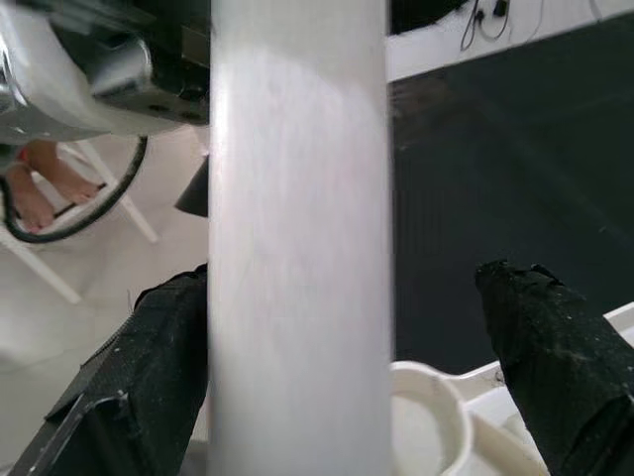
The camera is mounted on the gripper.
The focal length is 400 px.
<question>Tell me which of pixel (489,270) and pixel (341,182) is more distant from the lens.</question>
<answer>pixel (489,270)</answer>
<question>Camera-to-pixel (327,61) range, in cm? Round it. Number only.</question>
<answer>7</answer>
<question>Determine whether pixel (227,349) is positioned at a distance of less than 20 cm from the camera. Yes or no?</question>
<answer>yes</answer>
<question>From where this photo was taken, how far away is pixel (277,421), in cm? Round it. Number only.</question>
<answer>7</answer>
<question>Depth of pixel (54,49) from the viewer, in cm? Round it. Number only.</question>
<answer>9</answer>
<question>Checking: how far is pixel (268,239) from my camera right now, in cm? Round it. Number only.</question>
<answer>7</answer>
